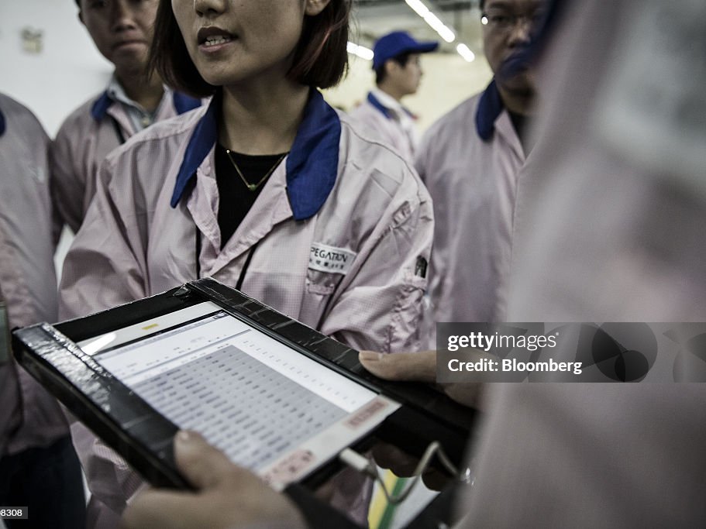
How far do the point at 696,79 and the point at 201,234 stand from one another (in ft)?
2.77

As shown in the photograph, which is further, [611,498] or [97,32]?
[97,32]

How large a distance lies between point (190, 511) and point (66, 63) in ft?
12.7

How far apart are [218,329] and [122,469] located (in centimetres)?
40

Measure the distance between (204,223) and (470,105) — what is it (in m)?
1.18

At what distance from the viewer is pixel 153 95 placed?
5.14 ft

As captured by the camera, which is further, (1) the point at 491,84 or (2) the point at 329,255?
(1) the point at 491,84

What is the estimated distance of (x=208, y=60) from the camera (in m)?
0.89

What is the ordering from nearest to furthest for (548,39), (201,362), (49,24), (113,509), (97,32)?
(548,39) < (201,362) < (113,509) < (97,32) < (49,24)

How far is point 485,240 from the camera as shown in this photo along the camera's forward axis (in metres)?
1.50

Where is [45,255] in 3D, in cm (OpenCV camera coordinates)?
(-81, -2, 122)

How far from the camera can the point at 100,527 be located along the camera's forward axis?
0.93 meters

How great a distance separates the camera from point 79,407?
0.50m

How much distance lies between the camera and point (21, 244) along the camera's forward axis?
3.76 feet

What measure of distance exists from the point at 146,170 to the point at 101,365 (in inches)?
23.6

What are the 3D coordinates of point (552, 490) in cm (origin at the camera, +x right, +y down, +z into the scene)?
(13, 15, 31)

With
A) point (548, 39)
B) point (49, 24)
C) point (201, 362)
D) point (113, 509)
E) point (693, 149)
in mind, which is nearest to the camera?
point (693, 149)

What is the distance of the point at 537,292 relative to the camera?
1.09 ft

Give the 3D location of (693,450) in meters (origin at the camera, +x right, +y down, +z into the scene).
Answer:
(0.20, 0.11, 0.27)

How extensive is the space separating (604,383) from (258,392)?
1.24 ft

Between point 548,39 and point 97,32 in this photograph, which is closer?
point 548,39

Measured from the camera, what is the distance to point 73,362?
1.80ft

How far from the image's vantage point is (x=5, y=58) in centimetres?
288
